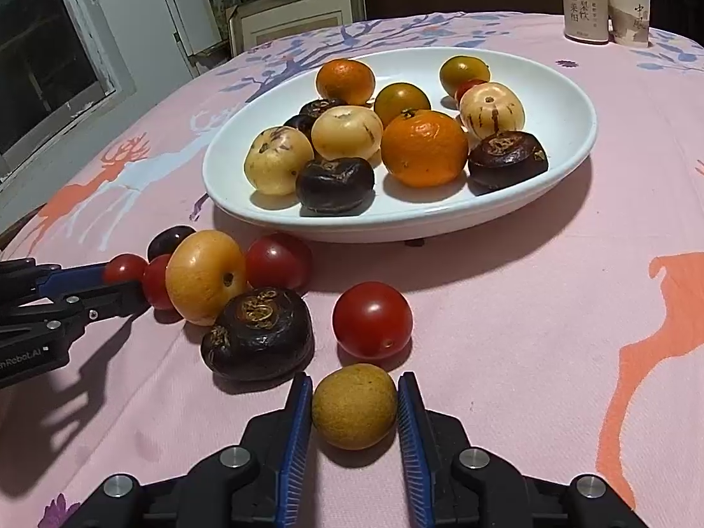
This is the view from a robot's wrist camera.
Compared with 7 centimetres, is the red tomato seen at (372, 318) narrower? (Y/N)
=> Y
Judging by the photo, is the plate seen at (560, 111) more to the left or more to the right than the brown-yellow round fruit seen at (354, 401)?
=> right
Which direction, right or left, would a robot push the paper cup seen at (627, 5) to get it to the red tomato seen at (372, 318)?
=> left
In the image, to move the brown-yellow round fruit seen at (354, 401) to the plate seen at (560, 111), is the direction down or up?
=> up
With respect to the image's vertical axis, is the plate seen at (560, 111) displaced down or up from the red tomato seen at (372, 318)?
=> up
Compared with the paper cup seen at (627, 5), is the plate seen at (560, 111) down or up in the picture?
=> down
